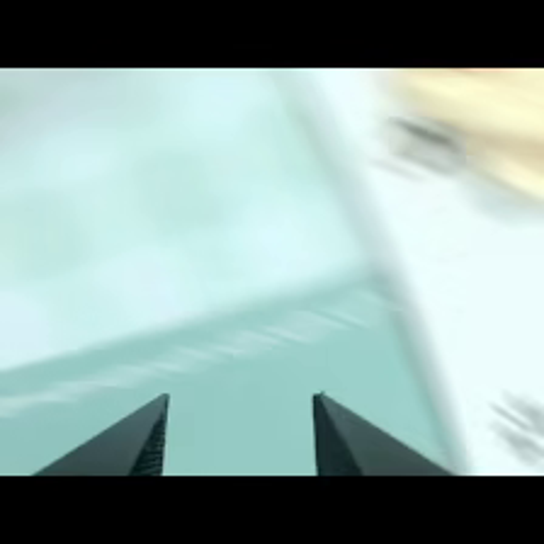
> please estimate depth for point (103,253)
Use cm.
30.3
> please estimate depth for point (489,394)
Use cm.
32.8
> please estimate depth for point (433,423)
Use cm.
32.9
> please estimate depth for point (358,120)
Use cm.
30.0
